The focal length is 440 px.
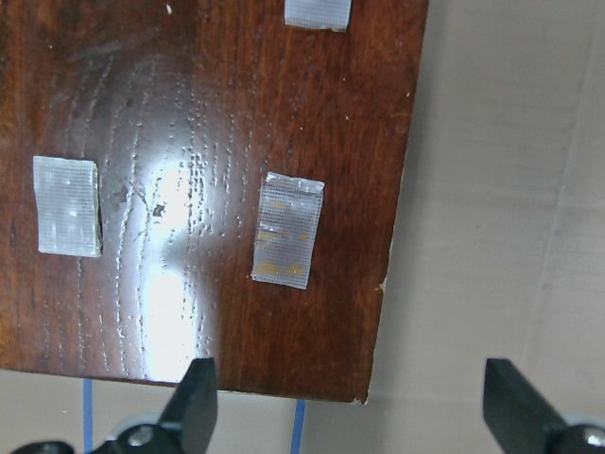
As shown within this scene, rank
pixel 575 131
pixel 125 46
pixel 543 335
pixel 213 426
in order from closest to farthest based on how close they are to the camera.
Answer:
pixel 213 426 → pixel 125 46 → pixel 575 131 → pixel 543 335

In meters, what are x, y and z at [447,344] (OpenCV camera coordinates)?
(0.150, 0.129, 0.482)

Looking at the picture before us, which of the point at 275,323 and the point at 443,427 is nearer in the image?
the point at 275,323

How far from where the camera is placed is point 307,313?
25.3 centimetres

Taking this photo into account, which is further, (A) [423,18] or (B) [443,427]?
(B) [443,427]

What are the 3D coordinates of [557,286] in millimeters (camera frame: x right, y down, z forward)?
(266, 65, 475)

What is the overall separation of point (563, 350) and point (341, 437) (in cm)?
27.0

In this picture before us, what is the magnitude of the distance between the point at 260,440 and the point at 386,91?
0.429 metres

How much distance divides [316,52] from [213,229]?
0.351ft

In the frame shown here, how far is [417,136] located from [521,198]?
0.125m

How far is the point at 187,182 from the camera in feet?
0.772

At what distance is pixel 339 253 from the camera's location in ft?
0.807

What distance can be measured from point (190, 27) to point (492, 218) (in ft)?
1.147

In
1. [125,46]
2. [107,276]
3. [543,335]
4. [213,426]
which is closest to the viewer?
[213,426]

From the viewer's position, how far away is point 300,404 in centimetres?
49.1

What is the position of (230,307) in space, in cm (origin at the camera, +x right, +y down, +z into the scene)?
(-4.5, 4.6, 25.1)

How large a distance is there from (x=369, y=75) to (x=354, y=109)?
0.018 metres

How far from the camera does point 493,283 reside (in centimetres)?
46.7

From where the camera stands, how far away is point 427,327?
0.476 metres

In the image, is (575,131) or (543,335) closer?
(575,131)

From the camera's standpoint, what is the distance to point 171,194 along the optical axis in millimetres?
236

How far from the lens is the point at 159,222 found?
0.785 ft

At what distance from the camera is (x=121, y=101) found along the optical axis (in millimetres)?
224
